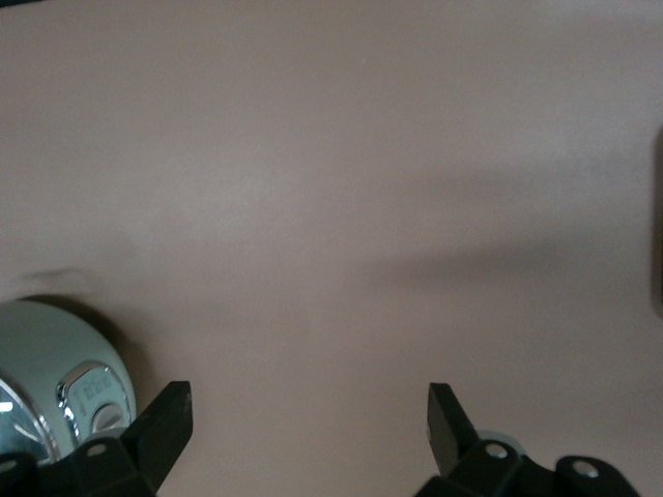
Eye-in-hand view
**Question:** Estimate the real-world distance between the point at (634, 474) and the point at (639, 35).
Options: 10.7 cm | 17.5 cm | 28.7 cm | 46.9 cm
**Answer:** 46.9 cm

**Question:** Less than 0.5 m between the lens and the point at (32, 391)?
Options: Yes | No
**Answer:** Yes

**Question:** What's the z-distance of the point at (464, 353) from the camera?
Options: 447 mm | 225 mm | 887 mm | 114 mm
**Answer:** 447 mm

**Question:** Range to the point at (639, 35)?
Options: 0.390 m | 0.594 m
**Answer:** 0.390 m

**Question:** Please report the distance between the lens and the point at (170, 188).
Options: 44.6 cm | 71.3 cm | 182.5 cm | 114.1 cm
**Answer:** 44.6 cm

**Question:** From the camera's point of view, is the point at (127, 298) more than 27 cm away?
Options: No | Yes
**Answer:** Yes

